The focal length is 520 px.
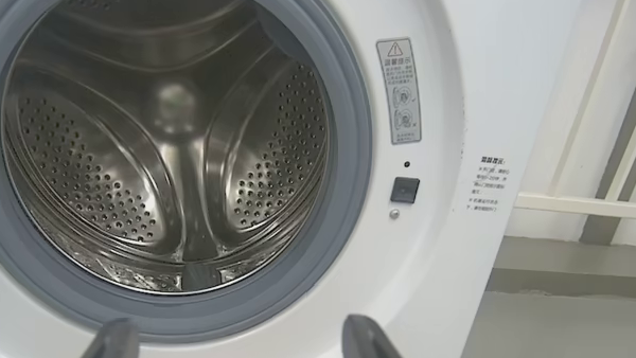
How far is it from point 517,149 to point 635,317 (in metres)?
1.108

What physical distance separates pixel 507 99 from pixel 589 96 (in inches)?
45.37

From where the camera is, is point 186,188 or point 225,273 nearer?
point 225,273

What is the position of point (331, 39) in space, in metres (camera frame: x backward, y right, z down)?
(-0.387, 0.008, -0.097)

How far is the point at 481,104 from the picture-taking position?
41.4 centimetres

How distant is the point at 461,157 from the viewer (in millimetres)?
424

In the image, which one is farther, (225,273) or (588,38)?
(588,38)

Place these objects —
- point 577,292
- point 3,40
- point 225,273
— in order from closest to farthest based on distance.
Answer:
point 3,40 < point 225,273 < point 577,292

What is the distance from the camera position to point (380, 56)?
40.2 cm

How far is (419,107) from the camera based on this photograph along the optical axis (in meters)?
0.421

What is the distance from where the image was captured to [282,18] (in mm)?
374

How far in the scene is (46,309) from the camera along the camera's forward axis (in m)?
0.402

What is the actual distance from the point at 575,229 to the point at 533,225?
6.45 inches

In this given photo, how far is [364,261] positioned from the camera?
453mm

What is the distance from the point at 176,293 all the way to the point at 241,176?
0.305m

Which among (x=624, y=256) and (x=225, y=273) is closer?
(x=225, y=273)

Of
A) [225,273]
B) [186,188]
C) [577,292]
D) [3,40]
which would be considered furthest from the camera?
[577,292]

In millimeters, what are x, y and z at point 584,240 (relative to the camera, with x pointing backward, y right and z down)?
(-1679, 803, 196)

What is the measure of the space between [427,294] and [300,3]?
0.259m

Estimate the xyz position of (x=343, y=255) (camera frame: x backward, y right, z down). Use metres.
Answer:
(-0.449, 0.023, 0.067)

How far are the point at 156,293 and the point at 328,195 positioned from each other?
0.184 metres

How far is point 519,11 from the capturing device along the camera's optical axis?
400mm

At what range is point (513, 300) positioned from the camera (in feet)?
4.191
